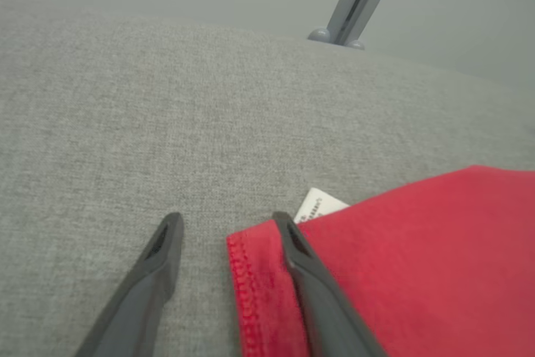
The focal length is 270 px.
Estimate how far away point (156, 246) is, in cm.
8.7
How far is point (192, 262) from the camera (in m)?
0.094
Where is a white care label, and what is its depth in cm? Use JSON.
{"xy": [319, 206], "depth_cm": 11.6}
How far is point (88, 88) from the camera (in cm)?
13.0
